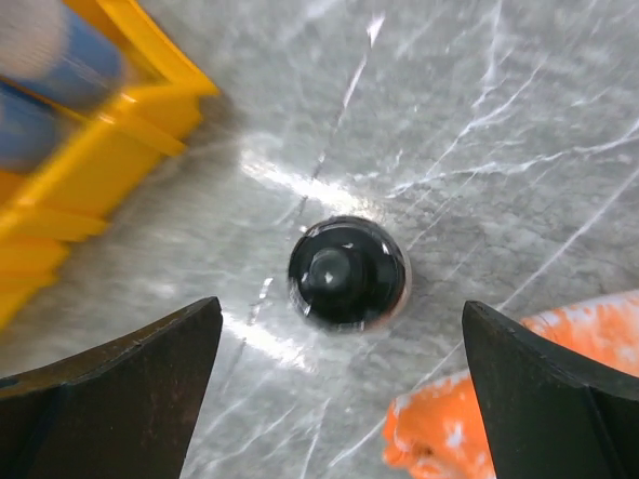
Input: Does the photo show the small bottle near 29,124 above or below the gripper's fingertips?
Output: above
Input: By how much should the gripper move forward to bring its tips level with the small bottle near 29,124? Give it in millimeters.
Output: 163 millimeters
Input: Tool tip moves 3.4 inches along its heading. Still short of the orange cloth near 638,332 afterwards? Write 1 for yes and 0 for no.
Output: 0
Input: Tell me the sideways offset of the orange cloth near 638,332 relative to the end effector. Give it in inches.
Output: right by 7 inches
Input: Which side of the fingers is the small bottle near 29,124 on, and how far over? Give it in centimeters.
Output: left by 21 centimeters
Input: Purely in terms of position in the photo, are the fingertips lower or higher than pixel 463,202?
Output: lower
